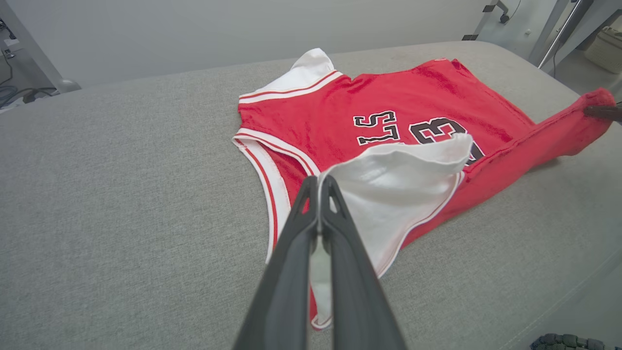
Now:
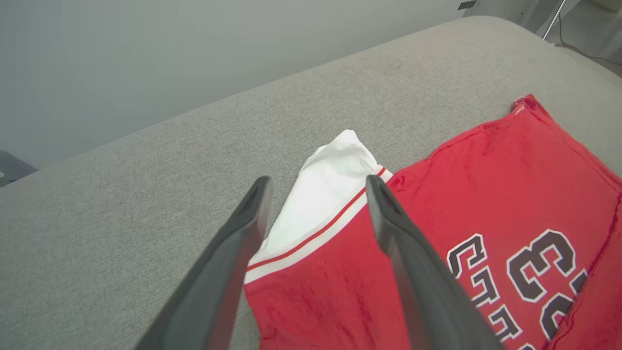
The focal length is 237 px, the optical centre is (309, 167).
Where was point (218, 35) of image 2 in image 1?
[268, 25]
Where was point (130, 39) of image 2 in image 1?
[204, 14]
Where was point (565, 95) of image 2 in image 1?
[536, 91]
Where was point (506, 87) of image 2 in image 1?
[486, 78]
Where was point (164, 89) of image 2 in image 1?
[216, 61]
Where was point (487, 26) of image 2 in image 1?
[479, 45]
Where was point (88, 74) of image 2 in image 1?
[164, 35]
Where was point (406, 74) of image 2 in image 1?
[408, 60]
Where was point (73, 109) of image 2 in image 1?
[143, 61]
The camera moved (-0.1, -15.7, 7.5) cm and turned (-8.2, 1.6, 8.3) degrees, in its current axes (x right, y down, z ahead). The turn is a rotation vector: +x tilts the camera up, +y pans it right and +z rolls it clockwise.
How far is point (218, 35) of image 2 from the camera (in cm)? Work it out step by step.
Match in image 1: (268, 25)
Lens distortion: small
With the camera's turn undone = (268, 25) rotated by (8.2, -1.6, -8.3) degrees = (232, -18)
Parallax in y = -18 - 35 = -53 px
Pixels from centre = -18 - 167 = -185 px
Depth = (focal length * move down - pixels from centre * move ahead) / parallax = (237 * (-15.7) - (-185) * 7.5) / (-53) = (-3720.9 - (-1387.5)) / (-53) = -2333.4 / (-53) = 44.0 cm
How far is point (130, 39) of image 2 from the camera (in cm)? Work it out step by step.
Match in image 1: (204, 14)
Lens distortion: too large to triangulate
Estimated depth ≈ 38.3 cm
